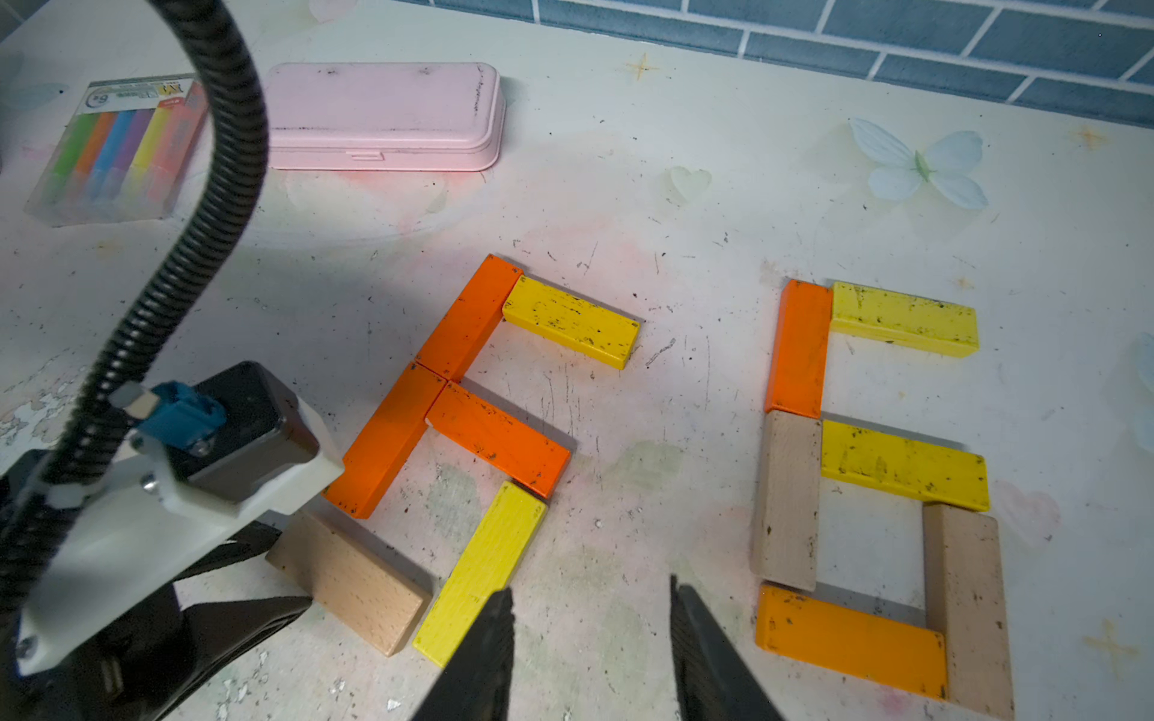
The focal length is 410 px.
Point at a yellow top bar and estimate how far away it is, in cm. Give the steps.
Location: (571, 322)
Edges: (509, 295), (633, 347)
Apparent span = √((633 − 509)² + (347 − 295)²) = 134 px
Real span ≈ 9.2 cm
Distance = focal length × real span / apparent span = 410 × 9.2 / 134 = 28.1 cm
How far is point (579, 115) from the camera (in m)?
0.366
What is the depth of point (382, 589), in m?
0.221
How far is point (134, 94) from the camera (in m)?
0.358
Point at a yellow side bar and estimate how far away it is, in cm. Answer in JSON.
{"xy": [481, 568], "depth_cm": 22.2}
